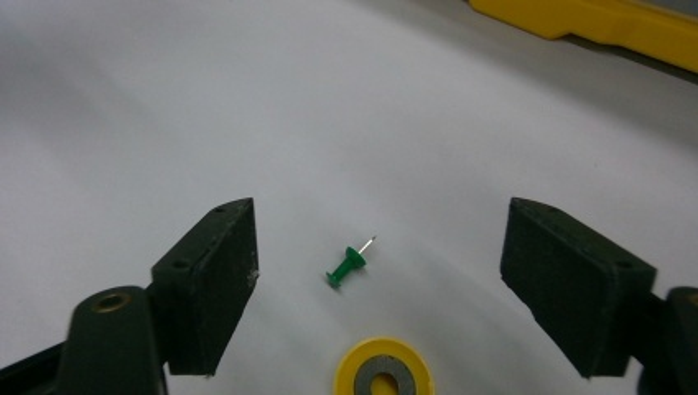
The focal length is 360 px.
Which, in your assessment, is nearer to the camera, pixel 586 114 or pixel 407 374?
pixel 407 374

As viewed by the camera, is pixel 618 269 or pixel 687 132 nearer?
pixel 618 269

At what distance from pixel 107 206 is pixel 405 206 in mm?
123

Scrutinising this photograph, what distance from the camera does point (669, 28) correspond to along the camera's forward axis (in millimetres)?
164

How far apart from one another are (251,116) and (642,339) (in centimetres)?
16.3

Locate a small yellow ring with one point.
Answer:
(382, 371)

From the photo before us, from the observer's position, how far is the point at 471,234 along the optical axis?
135mm

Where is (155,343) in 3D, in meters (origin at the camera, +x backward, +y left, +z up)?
(-0.052, 0.028, -0.021)

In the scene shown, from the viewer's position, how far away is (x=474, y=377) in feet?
0.354

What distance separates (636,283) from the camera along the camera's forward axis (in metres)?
0.061

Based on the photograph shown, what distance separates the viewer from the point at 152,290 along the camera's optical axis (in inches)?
2.44

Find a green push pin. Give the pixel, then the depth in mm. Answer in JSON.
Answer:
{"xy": [346, 265], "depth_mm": 125}

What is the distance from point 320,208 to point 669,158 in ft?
0.488

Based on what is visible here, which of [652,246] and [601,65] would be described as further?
[601,65]

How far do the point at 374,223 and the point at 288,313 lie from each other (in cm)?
4.6

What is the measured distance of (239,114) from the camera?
17.5 cm

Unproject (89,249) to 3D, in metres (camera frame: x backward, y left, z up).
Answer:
(-0.137, 0.100, -0.020)

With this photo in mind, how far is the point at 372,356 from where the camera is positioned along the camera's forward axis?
0.107 meters

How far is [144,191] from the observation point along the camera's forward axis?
0.497 ft
